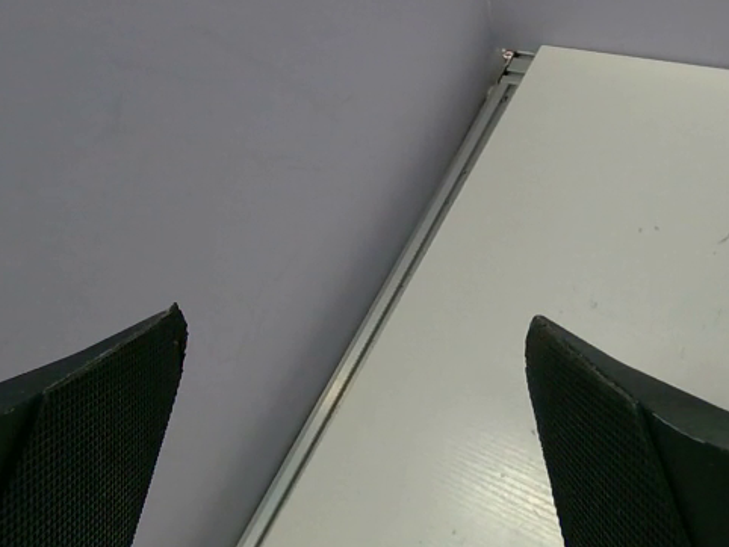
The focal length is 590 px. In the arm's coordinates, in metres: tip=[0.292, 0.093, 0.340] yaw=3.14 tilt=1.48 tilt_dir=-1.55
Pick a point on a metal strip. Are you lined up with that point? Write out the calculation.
Metal strip: pixel (416, 248)
Spot straight below the gripper: (500, 531)
Error right in the picture ≈ -0.055 m
Error up in the picture ≈ 0.252 m
Picture right, in the arm's axes = (cos(yaw), sin(yaw)) = (cos(3.14), sin(3.14)) = (-1.000, 0.002)
Picture up, in the arm's axes = (-sin(yaw), cos(yaw)) = (-0.002, -1.000)
Move = error right * picture right + error up * picture up = -0.055 * (-1.000, 0.002) + 0.252 * (-0.002, -1.000) = (0.054, -0.252) m
New position = tip + move = (0.292, 0.093) + (0.054, -0.252) = (0.346, -0.159) m
Length of the move = sqrt(0.054^2 + (-0.252)^2) = 0.258 m
Lined up (within 0.02 m)? 0.258 >= 0.02, so no
